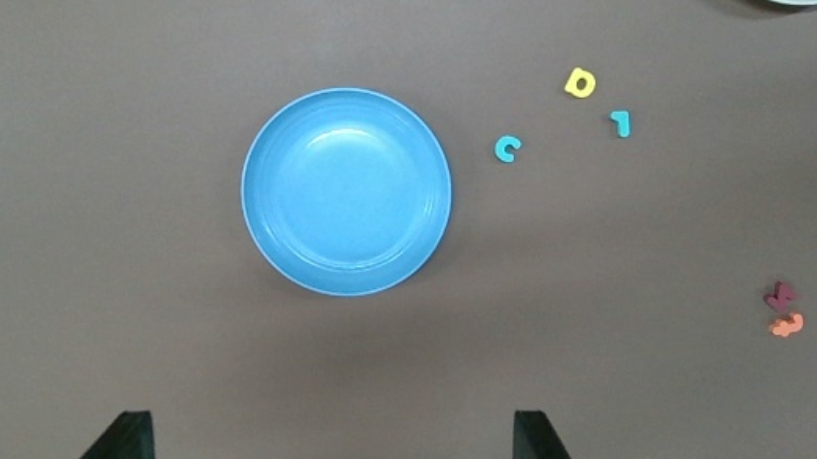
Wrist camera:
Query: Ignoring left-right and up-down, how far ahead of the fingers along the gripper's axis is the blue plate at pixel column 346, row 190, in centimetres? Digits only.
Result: 43.1
